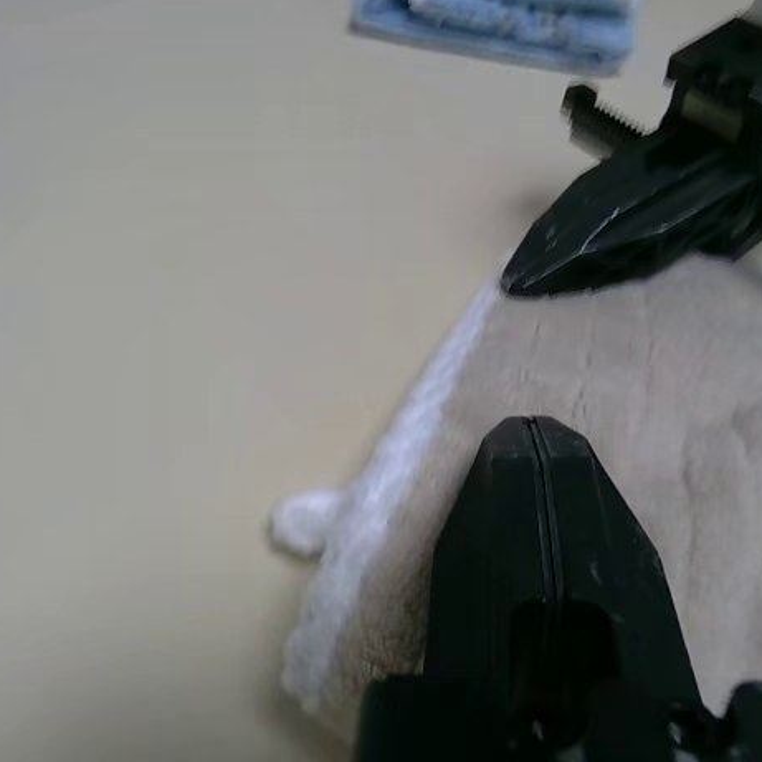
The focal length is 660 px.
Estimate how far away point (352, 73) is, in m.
0.37
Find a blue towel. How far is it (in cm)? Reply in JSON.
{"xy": [559, 19], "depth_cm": 37.4}
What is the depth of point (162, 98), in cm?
32.2
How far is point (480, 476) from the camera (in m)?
0.10
